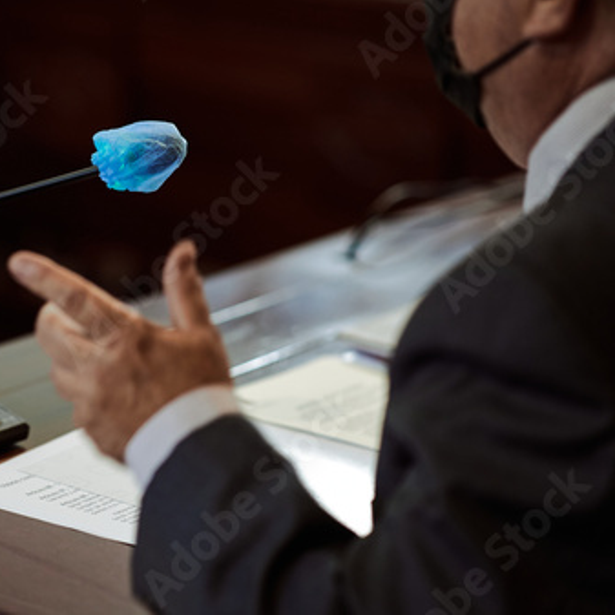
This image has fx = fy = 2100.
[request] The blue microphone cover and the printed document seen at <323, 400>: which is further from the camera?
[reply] printed document
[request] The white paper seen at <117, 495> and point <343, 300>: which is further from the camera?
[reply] point <343, 300>
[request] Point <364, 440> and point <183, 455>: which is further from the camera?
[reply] point <364, 440>
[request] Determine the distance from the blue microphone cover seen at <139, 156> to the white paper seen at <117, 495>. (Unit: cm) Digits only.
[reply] 30
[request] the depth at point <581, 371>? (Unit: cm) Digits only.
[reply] 131
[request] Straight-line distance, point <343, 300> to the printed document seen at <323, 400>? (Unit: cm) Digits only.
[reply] 36
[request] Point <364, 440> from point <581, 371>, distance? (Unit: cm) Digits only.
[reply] 57
